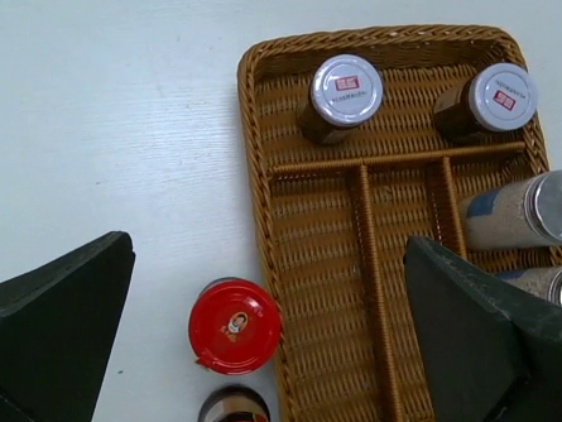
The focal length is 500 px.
Compare the depth of the wicker tray at (339, 207) and the red-lidded jar at (235, 319); which is closer to the camera?
The red-lidded jar
